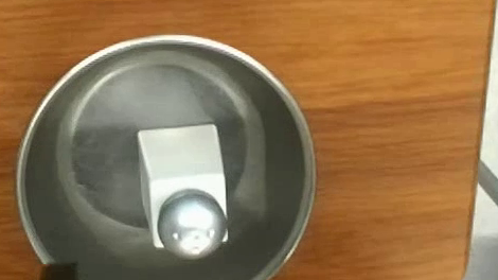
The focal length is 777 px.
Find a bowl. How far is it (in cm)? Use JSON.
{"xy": [275, 172], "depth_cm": 33.4}
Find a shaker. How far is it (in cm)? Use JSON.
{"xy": [181, 160], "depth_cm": 31.7}
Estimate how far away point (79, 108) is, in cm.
34.1
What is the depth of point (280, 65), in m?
0.343
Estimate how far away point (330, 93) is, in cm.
34.9
